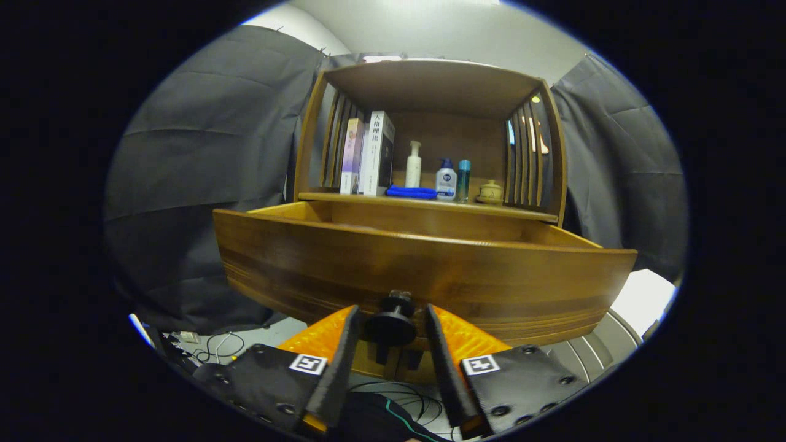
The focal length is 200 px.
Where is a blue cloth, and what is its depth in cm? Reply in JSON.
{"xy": [410, 192], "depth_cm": 52.8}
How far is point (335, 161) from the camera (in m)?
0.52
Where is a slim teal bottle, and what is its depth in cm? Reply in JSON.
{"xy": [462, 188], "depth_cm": 57.3}
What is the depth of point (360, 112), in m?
0.61
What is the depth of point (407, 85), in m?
0.43
